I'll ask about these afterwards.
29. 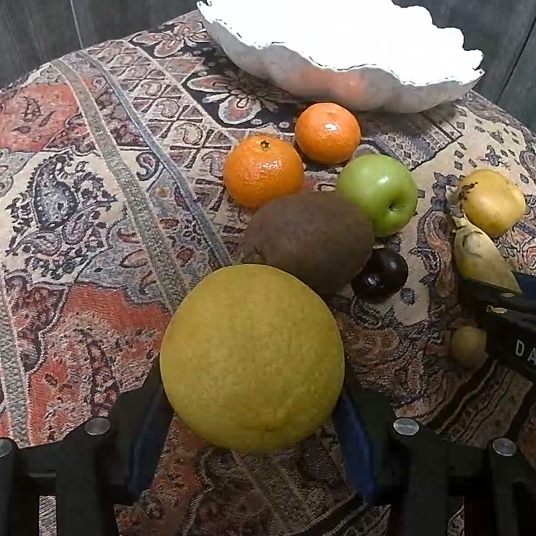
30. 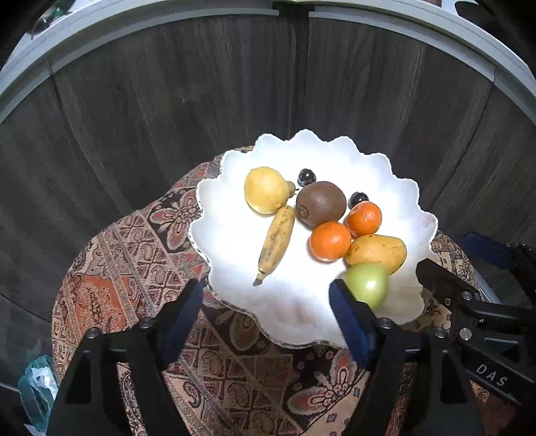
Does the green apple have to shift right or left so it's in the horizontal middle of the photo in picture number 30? left
